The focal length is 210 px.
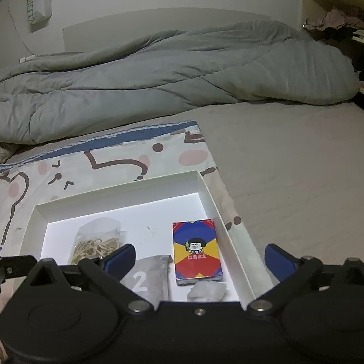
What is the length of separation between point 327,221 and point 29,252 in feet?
1.733

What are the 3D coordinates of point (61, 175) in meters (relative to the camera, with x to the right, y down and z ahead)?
(-0.282, -0.018, 0.431)

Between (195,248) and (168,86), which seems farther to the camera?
(168,86)

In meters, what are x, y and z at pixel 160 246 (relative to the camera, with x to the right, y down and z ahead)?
(-0.033, 0.095, 0.299)

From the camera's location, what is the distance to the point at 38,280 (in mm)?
65

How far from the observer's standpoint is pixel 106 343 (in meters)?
0.037

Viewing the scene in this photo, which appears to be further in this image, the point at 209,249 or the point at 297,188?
the point at 297,188

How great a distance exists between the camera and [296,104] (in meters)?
0.684

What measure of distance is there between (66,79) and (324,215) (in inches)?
35.92

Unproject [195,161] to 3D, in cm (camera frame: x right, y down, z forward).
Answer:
(2.7, -4.2, 42.5)

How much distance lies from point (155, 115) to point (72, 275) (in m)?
0.619

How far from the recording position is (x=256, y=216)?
1.123 ft

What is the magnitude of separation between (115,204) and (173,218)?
4.19 inches

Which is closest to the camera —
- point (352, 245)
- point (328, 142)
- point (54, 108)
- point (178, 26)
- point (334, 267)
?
point (334, 267)

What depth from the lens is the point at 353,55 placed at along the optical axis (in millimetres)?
702

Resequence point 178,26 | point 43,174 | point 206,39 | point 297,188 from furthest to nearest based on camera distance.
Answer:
point 178,26
point 206,39
point 43,174
point 297,188

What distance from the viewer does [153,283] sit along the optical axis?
23.1 centimetres

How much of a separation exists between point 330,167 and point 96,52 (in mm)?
987

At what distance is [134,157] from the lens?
0.463 metres

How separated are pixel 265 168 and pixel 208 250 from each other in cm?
25.2

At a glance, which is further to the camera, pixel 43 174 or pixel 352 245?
pixel 43 174

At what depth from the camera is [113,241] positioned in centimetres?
28.6

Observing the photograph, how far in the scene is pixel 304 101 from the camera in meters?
0.672
